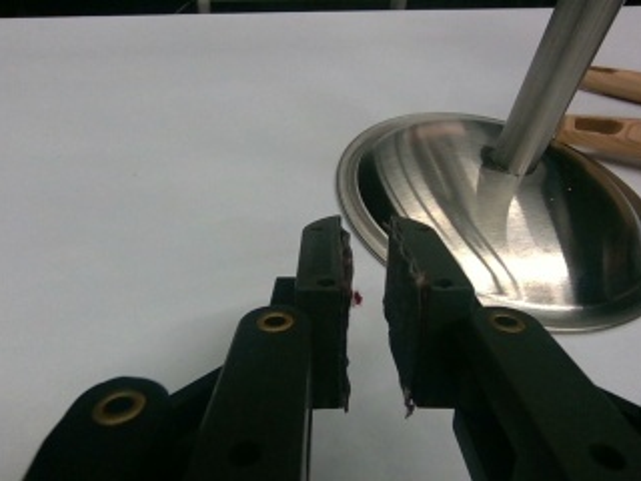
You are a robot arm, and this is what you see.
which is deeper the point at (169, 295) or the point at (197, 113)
point at (197, 113)

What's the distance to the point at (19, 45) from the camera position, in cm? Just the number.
27.0

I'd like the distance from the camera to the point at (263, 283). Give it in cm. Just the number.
15.4

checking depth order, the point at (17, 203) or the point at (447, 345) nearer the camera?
point at (447, 345)

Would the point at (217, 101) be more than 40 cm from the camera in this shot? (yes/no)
No

